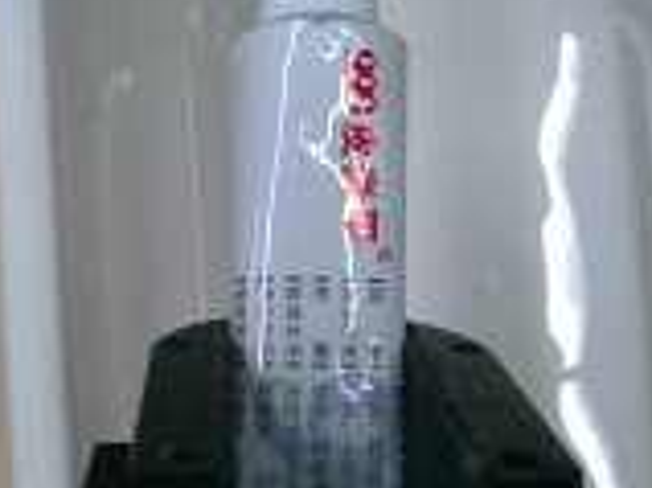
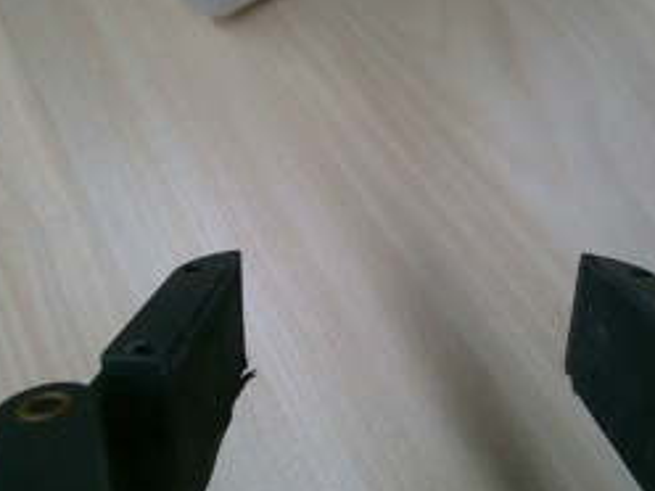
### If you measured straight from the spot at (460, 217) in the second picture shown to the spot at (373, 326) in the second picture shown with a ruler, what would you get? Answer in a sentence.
The estimated distance from the spot at (373, 326) in the second picture shown to the spot at (460, 217) in the second picture shown is 4.1cm.

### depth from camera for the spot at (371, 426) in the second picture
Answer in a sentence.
Measured from the camera, the spot at (371, 426) in the second picture is 16.2cm away.

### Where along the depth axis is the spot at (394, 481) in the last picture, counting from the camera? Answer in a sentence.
The spot at (394, 481) in the last picture is at a depth of 15.7cm.

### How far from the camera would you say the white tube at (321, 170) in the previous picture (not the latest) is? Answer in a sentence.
The distance between the lens and the white tube at (321, 170) in the previous picture (not the latest) is 9.9cm.

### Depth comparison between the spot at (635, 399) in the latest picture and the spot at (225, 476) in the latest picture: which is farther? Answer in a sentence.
Depth comparison of the spot at (635, 399) in the latest picture and the spot at (225, 476) in the latest picture: the farther is the spot at (225, 476) in the latest picture.

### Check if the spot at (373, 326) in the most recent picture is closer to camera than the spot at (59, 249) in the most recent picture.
yes

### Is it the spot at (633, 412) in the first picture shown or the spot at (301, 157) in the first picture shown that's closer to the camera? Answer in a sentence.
Depth-wise, of the spot at (633, 412) in the first picture shown and the spot at (301, 157) in the first picture shown, the nearer is the spot at (301, 157) in the first picture shown.

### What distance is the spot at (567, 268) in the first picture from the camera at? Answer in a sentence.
From the lens, the spot at (567, 268) in the first picture is about 24.8cm away.

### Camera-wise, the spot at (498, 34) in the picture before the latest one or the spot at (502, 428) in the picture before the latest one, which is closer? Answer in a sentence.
Between the spot at (502, 428) in the picture before the latest one and the spot at (498, 34) in the picture before the latest one, the nearer to the camera turns out to be the spot at (502, 428) in the picture before the latest one.

